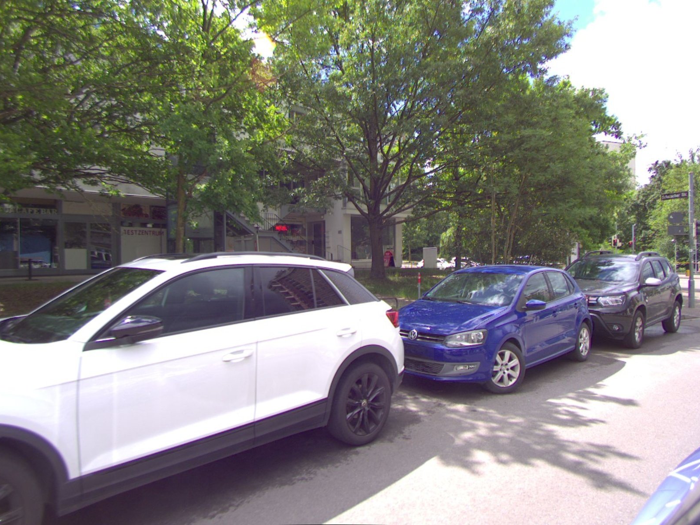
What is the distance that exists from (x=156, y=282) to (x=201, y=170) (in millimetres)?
6691

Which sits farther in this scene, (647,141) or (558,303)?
(647,141)

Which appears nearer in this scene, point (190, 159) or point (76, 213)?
point (190, 159)

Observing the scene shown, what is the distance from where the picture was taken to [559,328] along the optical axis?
6.02m

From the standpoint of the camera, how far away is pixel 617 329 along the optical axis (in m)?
7.71

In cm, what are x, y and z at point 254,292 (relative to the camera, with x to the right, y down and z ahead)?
(-66, 20, 298)

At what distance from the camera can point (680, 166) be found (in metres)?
52.5

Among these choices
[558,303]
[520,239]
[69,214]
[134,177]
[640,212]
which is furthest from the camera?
[640,212]

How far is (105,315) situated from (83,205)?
1865 cm

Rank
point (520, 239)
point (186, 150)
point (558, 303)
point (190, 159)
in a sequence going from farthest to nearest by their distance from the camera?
point (520, 239)
point (190, 159)
point (186, 150)
point (558, 303)

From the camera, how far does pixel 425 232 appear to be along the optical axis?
189ft

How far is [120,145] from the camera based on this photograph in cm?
908

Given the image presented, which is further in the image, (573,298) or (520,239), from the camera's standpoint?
(520,239)

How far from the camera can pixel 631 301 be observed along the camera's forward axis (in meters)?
7.71

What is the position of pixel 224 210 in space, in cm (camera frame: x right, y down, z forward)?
(-260, -105, 889)

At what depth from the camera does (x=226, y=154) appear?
25.6ft

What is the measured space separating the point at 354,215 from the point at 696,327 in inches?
892

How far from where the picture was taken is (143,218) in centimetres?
2072

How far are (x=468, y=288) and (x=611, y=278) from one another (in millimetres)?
3260

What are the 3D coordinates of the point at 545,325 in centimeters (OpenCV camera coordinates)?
(253, 78, 573)

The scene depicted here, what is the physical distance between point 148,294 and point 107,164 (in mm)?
6761

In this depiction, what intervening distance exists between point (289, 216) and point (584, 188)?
19235 mm

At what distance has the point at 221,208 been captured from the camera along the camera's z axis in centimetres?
889
